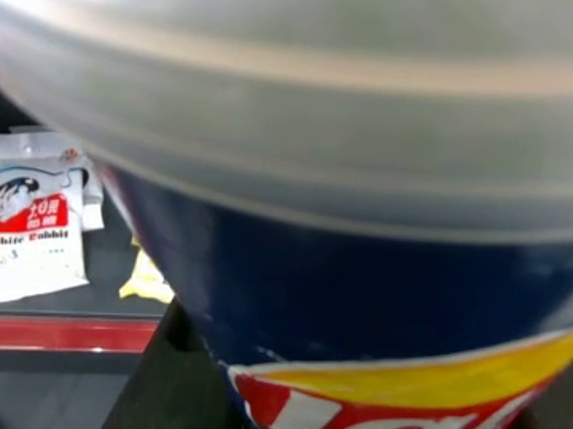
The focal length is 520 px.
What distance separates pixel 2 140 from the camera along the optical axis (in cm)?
68.4

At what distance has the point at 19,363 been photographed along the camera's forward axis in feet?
3.25

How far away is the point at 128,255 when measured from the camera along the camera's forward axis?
0.67 metres

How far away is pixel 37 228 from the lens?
643 millimetres

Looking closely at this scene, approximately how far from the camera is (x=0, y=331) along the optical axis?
2.044 ft

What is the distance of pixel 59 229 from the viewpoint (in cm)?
64.5

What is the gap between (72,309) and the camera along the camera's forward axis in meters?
0.62

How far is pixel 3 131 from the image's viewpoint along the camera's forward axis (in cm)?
78.2

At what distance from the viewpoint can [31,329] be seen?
0.62m
